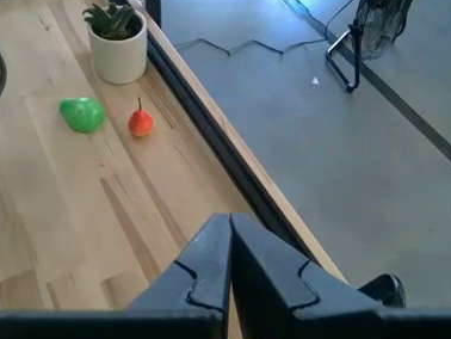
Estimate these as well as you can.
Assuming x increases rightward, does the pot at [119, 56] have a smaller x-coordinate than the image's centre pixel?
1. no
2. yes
2
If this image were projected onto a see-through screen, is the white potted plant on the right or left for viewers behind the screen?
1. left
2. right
2
